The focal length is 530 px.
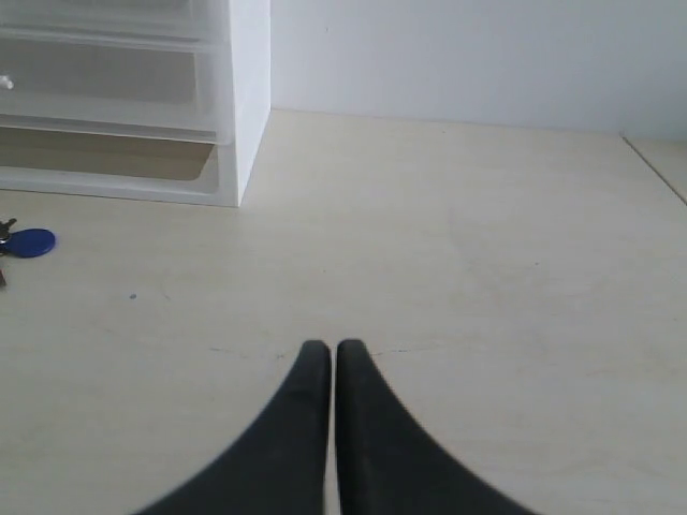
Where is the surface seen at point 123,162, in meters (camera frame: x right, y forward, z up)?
(-0.208, 0.508, 0.071)

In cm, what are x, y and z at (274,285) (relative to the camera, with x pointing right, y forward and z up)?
(-5.1, 39.3, -3.7)

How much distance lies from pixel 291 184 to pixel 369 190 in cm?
7.7

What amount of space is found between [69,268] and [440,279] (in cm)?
27.9

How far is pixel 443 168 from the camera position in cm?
56.3

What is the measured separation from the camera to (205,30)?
38.1 centimetres

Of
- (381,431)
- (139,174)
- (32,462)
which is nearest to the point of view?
(381,431)

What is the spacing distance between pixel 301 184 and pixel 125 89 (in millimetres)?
176

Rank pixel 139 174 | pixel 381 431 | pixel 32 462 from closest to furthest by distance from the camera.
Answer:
pixel 381 431 → pixel 32 462 → pixel 139 174

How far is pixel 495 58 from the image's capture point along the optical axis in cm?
61.8

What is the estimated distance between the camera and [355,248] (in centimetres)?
43.8

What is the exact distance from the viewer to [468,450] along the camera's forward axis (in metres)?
0.293

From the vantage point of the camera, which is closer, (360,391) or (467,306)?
(360,391)

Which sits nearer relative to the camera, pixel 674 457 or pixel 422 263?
pixel 674 457

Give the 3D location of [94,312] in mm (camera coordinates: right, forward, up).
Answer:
(-166, 359, -51)

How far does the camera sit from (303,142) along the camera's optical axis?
59.2cm

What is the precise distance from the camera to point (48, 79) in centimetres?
41.0

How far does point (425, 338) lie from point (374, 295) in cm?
5.3

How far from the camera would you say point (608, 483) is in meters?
0.282

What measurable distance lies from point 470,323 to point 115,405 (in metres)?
0.233

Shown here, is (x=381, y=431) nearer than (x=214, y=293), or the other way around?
(x=381, y=431)

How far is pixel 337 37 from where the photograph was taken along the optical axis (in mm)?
607

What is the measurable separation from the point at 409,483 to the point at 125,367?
298 mm
